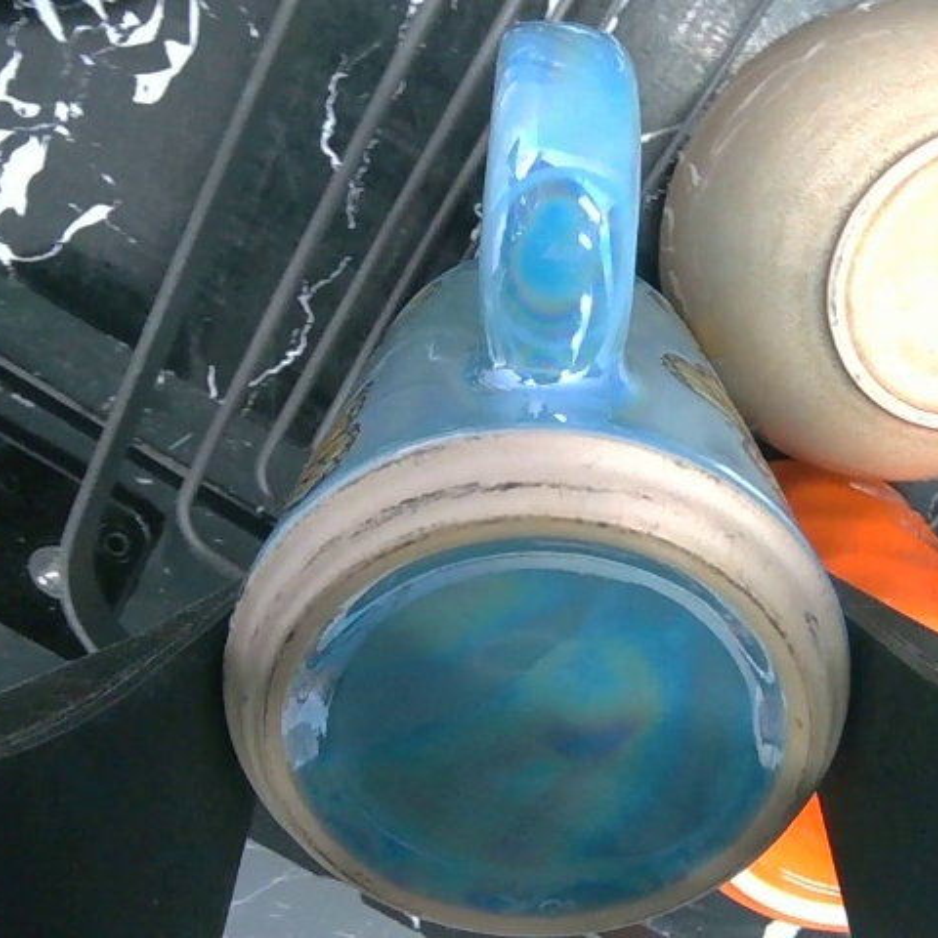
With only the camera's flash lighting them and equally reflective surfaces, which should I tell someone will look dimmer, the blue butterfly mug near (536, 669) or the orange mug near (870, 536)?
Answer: the orange mug
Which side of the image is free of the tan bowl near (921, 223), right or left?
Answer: left
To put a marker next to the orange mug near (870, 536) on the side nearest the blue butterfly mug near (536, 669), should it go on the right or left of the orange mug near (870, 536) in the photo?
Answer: left
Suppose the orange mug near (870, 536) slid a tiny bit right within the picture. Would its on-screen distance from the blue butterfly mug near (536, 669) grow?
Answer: yes
